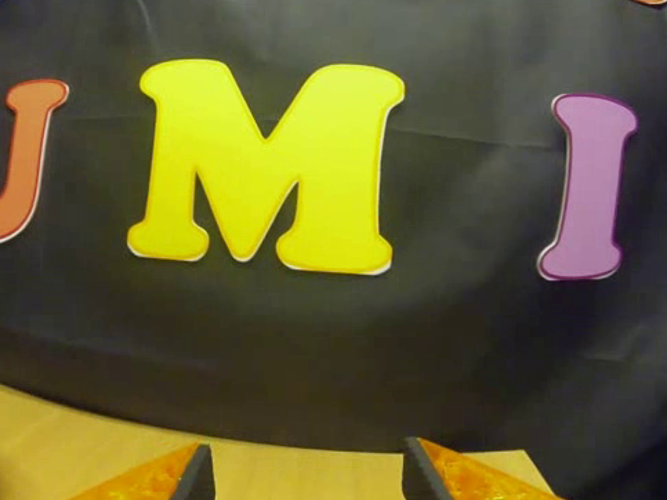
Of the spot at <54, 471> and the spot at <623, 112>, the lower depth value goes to the spot at <54, 471>.
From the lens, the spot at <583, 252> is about 0.590 meters away.
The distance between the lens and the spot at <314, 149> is 0.570 meters.
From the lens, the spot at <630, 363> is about 0.628 meters away.
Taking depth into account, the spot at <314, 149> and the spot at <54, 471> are 0.654 meters apart.
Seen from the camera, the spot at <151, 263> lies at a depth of 0.590 meters.
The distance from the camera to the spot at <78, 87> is 0.562 meters.
